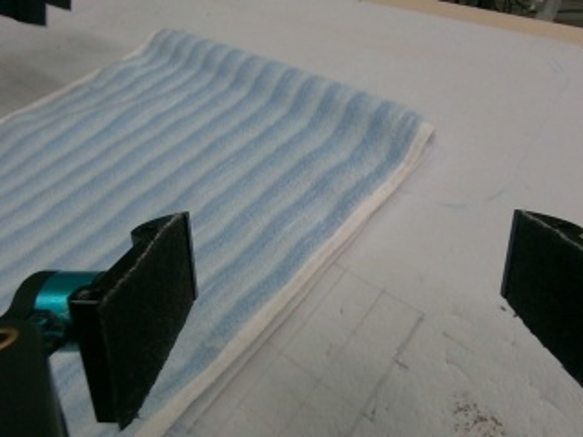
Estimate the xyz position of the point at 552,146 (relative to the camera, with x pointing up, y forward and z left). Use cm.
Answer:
(4.1, 22.0, -15.0)

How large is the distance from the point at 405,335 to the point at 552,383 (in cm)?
5.5

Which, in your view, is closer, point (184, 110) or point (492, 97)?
point (492, 97)

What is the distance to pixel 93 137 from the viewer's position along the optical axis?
0.906 ft

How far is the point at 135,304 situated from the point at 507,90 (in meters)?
0.273

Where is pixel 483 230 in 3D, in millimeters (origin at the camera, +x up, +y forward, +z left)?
(-6, 189, -94)

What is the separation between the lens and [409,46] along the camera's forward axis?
0.310 meters

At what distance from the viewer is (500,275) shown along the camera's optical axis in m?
0.172

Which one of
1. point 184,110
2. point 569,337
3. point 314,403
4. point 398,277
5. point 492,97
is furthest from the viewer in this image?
point 184,110

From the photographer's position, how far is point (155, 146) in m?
0.261

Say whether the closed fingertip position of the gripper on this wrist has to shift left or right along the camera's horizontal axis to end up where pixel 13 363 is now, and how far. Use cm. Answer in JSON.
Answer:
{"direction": "left", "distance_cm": 5.1}

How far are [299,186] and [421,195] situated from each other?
0.218 feet

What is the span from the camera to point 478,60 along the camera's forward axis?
11.22 inches

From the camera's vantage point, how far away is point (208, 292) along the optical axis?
0.604 feet

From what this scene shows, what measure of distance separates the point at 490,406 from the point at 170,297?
0.121 meters

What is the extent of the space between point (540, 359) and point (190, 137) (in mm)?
227

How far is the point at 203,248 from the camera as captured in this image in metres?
0.201

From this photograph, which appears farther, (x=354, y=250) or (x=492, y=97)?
(x=492, y=97)

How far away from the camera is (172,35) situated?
35.2 centimetres

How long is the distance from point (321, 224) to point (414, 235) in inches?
1.83

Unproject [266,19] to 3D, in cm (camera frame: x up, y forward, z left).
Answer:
(18.8, 37.3, 2.3)

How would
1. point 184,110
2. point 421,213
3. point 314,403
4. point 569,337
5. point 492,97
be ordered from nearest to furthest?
1. point 569,337
2. point 314,403
3. point 421,213
4. point 492,97
5. point 184,110

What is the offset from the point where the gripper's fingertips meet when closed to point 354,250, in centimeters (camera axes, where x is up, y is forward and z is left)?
(-0.9, 7.8, -1.7)

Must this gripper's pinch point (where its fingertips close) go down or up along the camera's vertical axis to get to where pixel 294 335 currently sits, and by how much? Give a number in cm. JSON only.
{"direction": "down", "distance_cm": 4.3}

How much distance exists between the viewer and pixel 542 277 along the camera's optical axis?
85mm

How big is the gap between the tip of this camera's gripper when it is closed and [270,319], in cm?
7.4
